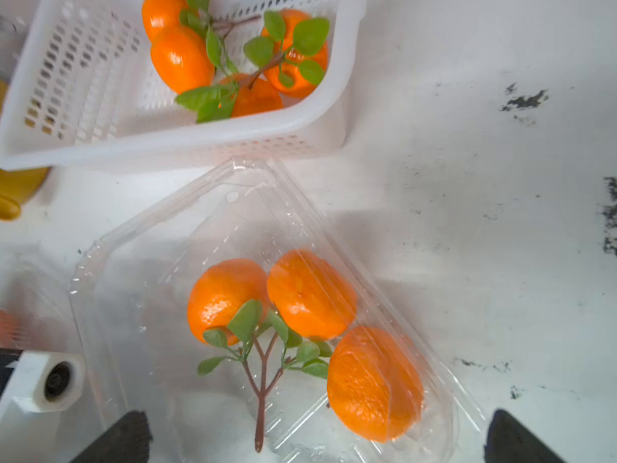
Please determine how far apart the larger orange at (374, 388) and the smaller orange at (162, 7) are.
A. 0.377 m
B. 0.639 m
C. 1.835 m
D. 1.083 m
A
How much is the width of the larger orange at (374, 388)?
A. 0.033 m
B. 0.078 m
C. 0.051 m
C
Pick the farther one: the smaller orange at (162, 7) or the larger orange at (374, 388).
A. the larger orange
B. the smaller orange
B
